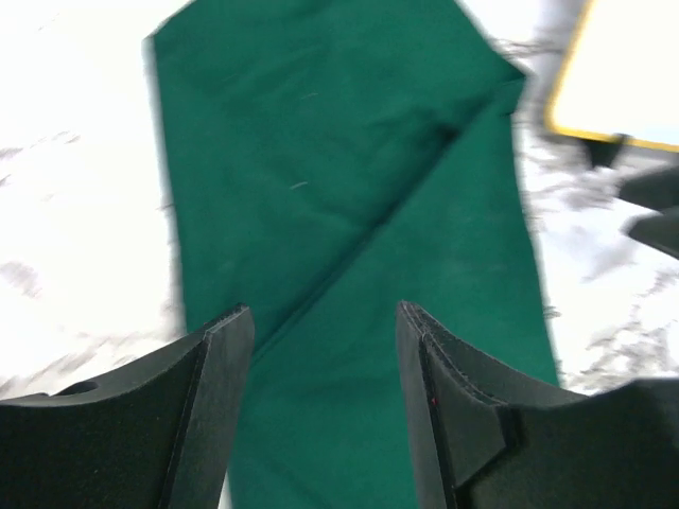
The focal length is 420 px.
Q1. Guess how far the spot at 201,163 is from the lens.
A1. 28.3 cm

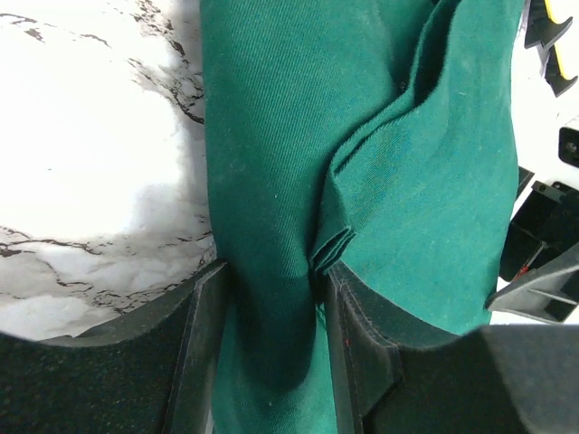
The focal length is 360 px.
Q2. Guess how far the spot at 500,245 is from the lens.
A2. 27.2 cm

